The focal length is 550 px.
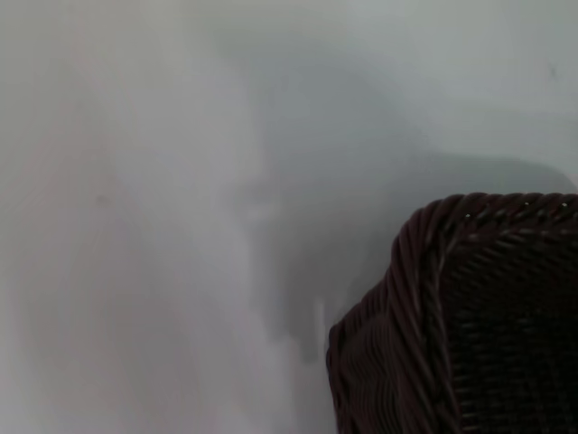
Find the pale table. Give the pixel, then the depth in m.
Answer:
[136, 226], 0.243 m

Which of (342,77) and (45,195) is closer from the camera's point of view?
(45,195)

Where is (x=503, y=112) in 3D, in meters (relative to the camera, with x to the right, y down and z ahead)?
(0.141, -0.069, 0.356)

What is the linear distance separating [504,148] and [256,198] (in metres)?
0.17

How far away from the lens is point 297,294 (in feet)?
0.87

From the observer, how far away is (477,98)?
351 millimetres

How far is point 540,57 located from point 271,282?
26.6 centimetres

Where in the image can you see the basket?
(452,325)

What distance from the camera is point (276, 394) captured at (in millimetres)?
250

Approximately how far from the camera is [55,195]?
236 mm

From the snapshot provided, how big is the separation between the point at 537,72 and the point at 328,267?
0.22 meters

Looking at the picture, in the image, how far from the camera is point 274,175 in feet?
0.91

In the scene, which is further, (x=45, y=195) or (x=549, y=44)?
(x=549, y=44)

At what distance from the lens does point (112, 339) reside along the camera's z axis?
232mm

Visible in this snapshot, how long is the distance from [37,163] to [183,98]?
0.07 metres

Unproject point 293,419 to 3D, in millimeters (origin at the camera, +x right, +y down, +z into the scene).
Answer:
(5, 91, 251)

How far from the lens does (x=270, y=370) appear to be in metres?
0.25

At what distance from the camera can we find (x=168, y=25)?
0.28 meters
